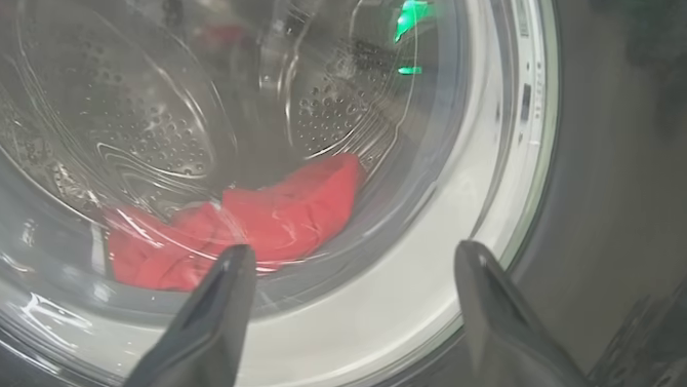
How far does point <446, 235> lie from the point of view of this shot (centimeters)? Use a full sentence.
The camera sees point <446, 235> at a depth of 34.6 cm.

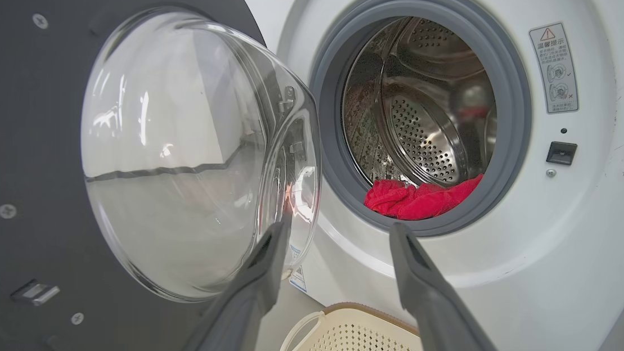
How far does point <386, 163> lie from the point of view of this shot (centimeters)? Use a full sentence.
The camera sees point <386, 163> at a depth of 79.2 cm.

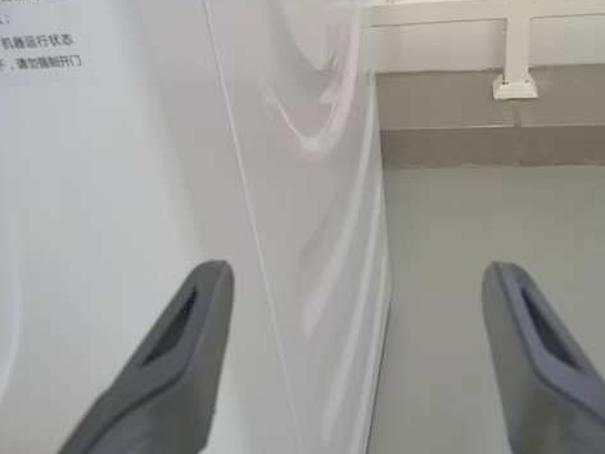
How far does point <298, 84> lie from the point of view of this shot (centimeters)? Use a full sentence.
The camera sees point <298, 84> at a depth of 36.3 cm.

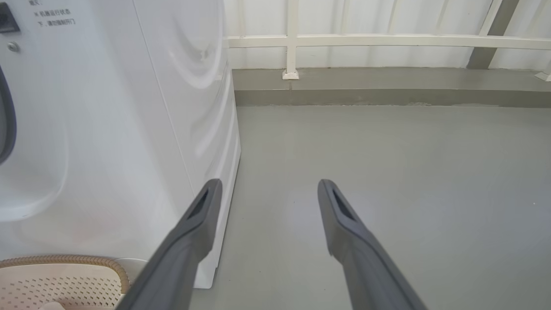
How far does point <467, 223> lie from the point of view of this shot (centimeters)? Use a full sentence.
The camera sees point <467, 223> at a depth of 59.3 cm.

